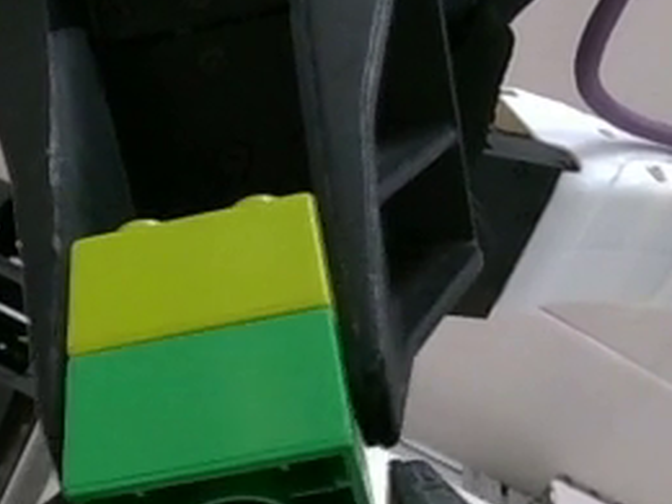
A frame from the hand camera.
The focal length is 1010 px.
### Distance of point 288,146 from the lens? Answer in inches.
7.5 in.

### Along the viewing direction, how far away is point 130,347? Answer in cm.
11.6 cm.

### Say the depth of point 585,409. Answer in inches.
36.2 in.

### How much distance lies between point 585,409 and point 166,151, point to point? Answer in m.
0.790 m.

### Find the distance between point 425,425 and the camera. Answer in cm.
93.8 cm.

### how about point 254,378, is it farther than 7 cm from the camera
Yes.

